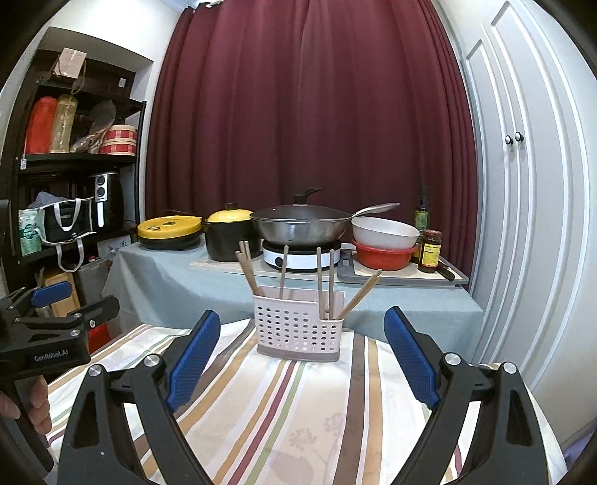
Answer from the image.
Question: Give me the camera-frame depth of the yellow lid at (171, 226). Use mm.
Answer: 824 mm

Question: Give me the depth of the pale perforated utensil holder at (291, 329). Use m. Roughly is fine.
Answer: 0.44 m

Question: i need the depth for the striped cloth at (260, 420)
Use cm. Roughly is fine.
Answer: 29 cm

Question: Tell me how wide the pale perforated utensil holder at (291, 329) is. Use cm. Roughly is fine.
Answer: 18 cm

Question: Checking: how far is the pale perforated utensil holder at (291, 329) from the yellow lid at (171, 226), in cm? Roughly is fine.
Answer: 69 cm

